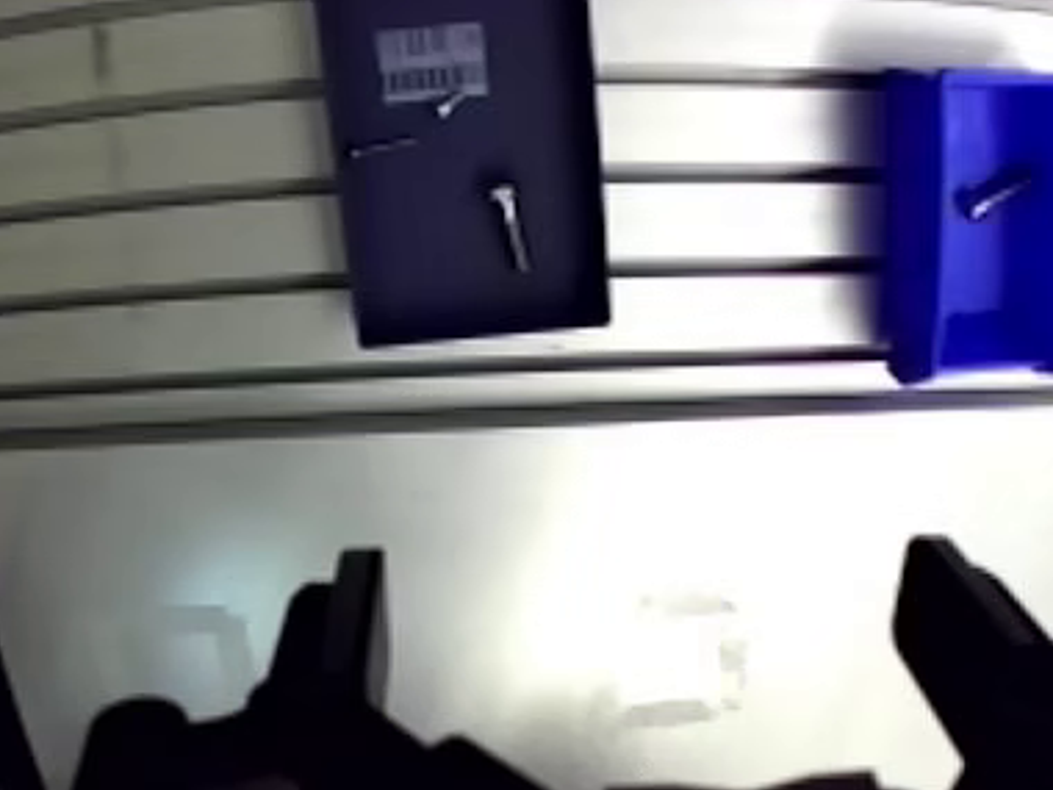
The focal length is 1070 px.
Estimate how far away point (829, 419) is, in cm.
55.7
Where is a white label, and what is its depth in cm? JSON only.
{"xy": [430, 59], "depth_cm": 48.7}
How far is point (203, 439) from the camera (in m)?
0.562
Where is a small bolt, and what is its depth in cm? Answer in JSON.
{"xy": [508, 214], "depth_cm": 50.6}
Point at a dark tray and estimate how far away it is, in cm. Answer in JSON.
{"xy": [403, 261], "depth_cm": 52.8}
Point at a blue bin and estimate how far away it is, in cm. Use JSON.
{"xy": [918, 261], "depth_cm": 48.7}
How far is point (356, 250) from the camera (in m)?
0.520
